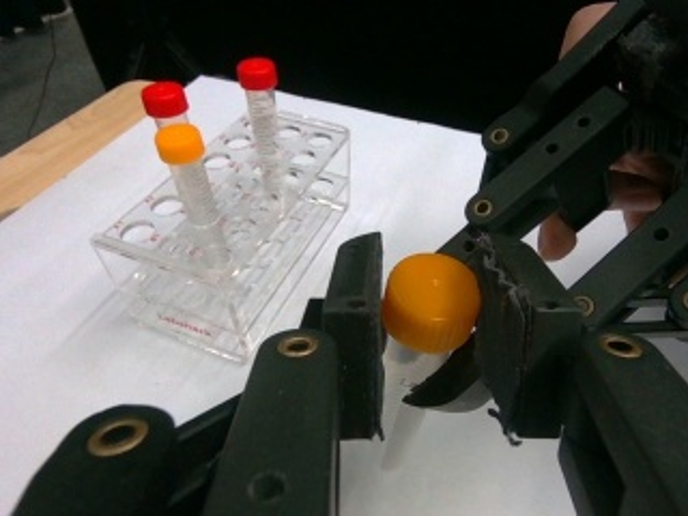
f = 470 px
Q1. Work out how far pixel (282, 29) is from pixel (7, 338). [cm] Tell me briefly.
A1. Around 91 cm.

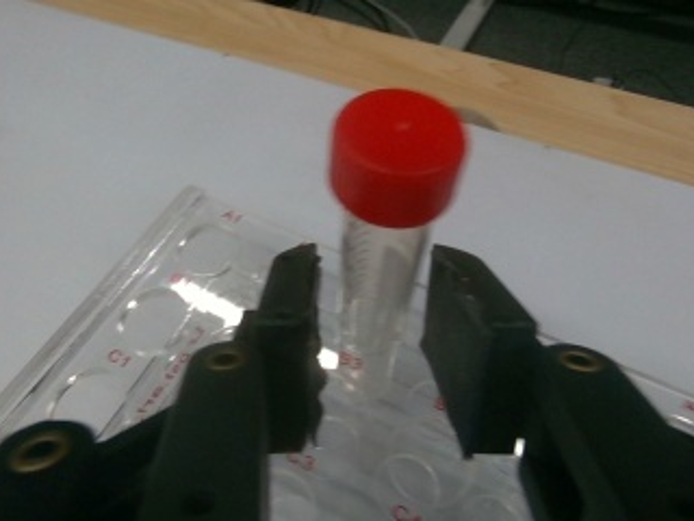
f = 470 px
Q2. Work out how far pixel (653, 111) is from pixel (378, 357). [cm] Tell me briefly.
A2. Around 30 cm.

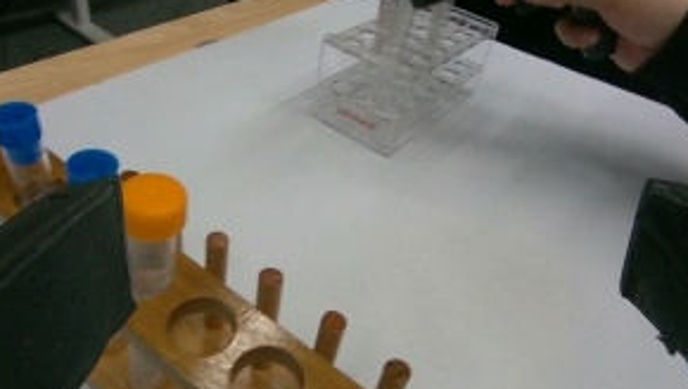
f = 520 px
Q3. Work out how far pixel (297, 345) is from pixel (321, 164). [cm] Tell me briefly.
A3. Around 23 cm.

